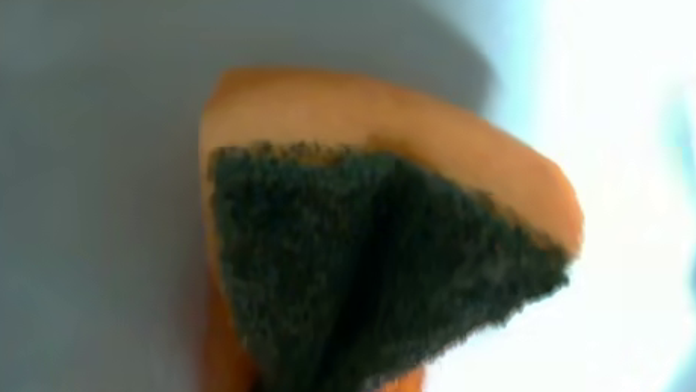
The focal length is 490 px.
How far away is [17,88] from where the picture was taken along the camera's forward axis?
2.73 inches

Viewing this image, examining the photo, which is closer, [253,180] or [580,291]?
[253,180]

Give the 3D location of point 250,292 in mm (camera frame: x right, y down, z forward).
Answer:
(-17, 17, 83)

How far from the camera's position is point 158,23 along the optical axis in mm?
74

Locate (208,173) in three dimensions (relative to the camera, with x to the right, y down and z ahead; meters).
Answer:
(-0.024, -0.004, 0.082)

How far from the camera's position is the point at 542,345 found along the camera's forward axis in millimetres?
116

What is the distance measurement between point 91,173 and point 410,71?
5.8cm

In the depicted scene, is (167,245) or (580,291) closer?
(167,245)

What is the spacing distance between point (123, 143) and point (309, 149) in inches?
1.19

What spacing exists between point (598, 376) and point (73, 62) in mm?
130

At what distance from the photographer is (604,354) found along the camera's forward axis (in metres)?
0.12

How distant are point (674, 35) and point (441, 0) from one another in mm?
51

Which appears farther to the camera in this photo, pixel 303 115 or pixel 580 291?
pixel 580 291

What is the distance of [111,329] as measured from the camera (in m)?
0.08

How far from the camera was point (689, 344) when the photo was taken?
0.13m

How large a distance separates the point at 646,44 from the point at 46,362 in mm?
129

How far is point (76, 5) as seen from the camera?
7.0 cm

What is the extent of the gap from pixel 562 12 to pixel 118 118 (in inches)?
3.23

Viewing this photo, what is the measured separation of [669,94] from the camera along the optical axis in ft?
0.36

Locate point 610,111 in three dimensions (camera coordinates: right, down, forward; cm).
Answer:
(5.3, -1.7, 10.6)

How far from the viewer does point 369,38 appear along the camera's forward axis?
0.288ft
